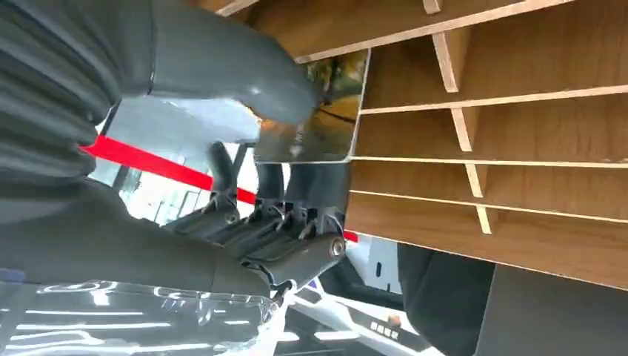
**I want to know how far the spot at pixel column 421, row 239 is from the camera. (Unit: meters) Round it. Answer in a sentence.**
The camera sees the spot at pixel column 421, row 239 at a depth of 0.14 m.

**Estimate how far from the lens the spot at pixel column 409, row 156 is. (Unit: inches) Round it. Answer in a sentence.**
The spot at pixel column 409, row 156 has a depth from the camera of 4 in.

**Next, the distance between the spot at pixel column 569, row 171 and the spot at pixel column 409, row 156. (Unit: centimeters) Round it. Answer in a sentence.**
The estimated distance from the spot at pixel column 409, row 156 to the spot at pixel column 569, row 171 is 5 cm.

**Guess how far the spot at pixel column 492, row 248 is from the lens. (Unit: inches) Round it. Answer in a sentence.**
The z-distance from the camera to the spot at pixel column 492, row 248 is 5 in.

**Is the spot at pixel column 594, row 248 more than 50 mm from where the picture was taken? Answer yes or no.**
yes

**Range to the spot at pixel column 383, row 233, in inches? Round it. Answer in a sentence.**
From where the picture was taken, the spot at pixel column 383, row 233 is about 6 in away.

